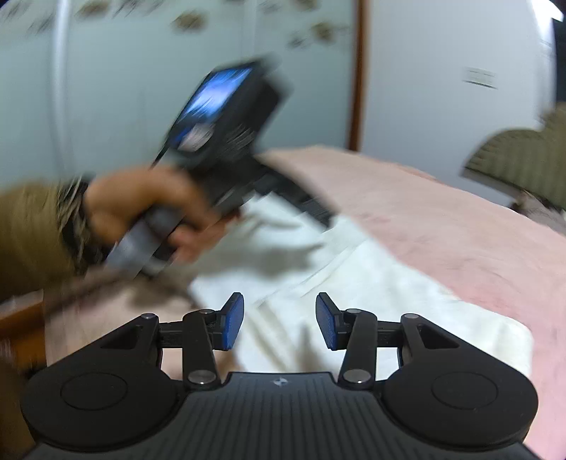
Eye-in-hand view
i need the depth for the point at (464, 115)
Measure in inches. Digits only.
43.8
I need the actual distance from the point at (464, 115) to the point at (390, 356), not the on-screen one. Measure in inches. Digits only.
61.1
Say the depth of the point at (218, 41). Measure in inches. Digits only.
34.0
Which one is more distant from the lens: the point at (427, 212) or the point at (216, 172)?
point at (427, 212)
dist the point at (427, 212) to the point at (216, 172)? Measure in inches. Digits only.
16.7
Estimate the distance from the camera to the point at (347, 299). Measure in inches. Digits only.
9.4
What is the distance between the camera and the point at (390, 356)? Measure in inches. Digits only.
6.6
